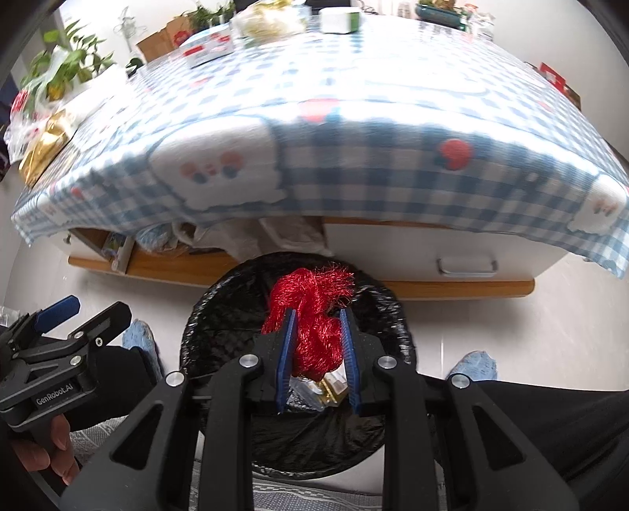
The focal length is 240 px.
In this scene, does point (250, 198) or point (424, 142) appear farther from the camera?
point (250, 198)

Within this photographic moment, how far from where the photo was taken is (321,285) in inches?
5.28

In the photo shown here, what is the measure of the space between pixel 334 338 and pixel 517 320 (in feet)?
2.045

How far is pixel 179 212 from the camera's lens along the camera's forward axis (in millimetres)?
184

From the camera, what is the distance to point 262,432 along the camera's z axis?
26.7 cm

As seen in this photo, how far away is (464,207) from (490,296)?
0.981 feet

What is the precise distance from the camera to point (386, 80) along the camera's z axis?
0.425ft

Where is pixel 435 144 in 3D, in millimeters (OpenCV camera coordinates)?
(62, -60, 111)

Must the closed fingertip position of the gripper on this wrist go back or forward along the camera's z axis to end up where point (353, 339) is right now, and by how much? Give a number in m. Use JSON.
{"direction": "back", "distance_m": 0.039}

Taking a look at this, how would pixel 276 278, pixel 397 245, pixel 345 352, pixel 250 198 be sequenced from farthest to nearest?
pixel 276 278 > pixel 397 245 > pixel 250 198 > pixel 345 352

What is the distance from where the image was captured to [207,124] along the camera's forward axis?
119mm

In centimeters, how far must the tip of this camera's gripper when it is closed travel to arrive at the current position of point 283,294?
2.7

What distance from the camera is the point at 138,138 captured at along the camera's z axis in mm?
131

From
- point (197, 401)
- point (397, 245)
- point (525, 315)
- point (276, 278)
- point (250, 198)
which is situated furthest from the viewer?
point (525, 315)

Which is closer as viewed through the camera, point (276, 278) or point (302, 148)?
point (302, 148)

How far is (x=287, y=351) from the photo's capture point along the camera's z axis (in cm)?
8.4

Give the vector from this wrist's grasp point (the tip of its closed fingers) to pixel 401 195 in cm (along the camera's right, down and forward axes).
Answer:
(5.1, -7.6, 1.9)

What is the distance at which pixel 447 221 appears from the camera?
0.169 metres

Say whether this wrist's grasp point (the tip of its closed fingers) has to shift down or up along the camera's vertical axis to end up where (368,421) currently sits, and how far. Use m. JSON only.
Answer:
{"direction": "down", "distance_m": 0.172}

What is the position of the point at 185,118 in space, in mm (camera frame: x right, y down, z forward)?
(-93, -95, 129)

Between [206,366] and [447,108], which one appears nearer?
[447,108]

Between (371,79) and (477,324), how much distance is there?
562mm

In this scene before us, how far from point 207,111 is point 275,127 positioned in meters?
0.060

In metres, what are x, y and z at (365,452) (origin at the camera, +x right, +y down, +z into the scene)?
(0.048, 0.208, 0.192)

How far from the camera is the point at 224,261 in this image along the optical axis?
0.414 metres

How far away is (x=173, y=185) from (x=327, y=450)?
12.83 inches

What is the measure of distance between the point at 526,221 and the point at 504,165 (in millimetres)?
74
